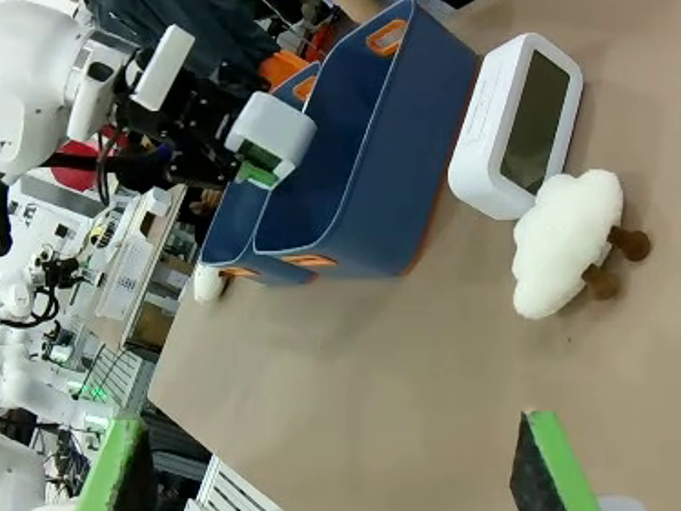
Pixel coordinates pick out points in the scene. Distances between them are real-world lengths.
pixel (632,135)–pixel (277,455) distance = 47.6 centimeters.
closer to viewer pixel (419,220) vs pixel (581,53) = Pixel (581,53).
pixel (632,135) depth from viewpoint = 43.2 centimeters.
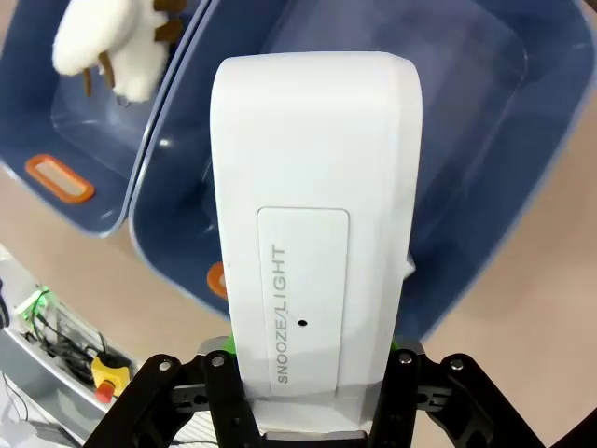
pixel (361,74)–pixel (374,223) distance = 3.5 centimeters.
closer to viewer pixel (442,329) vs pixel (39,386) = Pixel (442,329).
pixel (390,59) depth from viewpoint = 7.1 centimeters.
